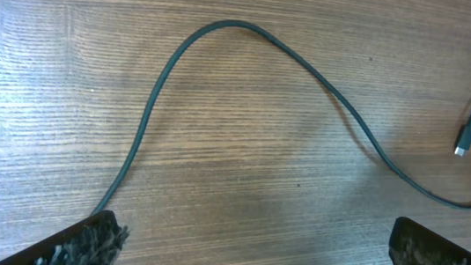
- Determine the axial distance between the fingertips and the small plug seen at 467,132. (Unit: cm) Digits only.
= 18
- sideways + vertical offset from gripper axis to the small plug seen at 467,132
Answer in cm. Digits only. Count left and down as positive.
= -20, 5
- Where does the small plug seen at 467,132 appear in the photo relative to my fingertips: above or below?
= above
